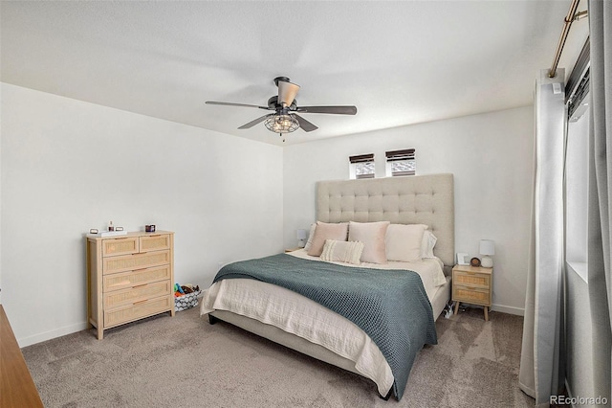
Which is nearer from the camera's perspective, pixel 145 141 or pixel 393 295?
pixel 393 295

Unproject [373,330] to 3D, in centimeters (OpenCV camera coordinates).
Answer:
(48, 90, 206)

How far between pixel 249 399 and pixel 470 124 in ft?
12.8

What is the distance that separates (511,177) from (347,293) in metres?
2.68

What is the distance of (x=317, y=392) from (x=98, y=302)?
2.41 m

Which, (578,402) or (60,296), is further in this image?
(60,296)

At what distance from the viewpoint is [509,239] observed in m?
3.54

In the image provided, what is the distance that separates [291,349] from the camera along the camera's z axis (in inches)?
108

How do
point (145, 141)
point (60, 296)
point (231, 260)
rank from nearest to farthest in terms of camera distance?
point (60, 296), point (145, 141), point (231, 260)

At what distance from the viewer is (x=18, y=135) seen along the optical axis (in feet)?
9.30

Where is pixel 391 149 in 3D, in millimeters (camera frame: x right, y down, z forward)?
(1304, -823, 4430)

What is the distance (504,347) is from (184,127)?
458 cm

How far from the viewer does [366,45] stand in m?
2.12

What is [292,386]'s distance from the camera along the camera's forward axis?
2201mm

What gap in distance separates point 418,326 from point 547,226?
1.20 m

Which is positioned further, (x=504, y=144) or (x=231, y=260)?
(x=231, y=260)

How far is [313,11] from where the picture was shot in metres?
1.76

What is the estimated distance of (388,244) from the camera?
3777 mm

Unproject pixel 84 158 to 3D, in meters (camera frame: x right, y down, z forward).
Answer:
(-2.48, -0.51, 3.26)

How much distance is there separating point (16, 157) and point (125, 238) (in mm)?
1226

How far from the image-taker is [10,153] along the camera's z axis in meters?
2.79

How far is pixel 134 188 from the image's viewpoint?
3.67 metres

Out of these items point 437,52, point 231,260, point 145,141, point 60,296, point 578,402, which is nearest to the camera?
point 578,402
